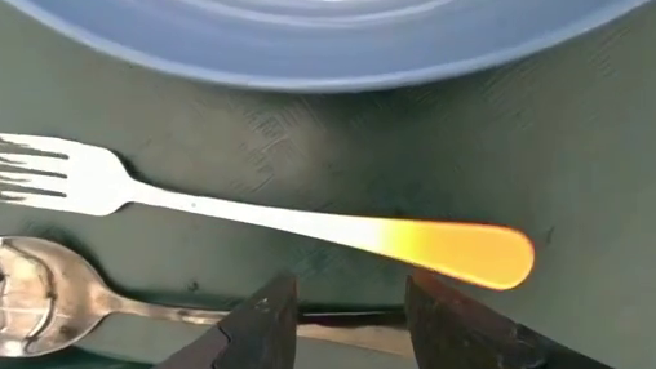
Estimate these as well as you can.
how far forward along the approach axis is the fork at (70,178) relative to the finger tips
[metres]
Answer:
0.045m in the pointing direction.
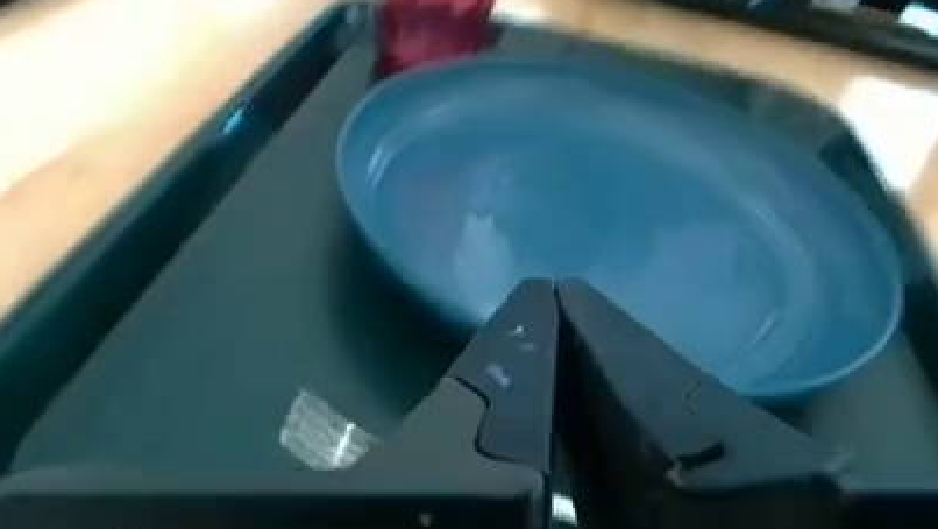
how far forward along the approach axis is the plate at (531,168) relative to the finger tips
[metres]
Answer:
0.291m in the pointing direction.
